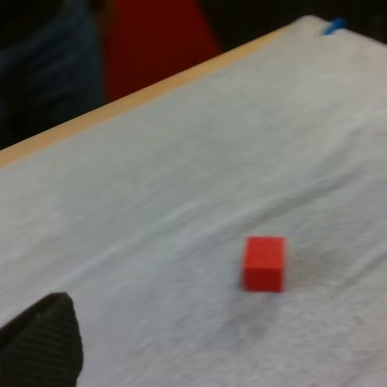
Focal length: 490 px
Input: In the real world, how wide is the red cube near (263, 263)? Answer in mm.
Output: Approx. 39 millimetres
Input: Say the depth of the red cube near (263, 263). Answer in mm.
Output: Approx. 466 millimetres
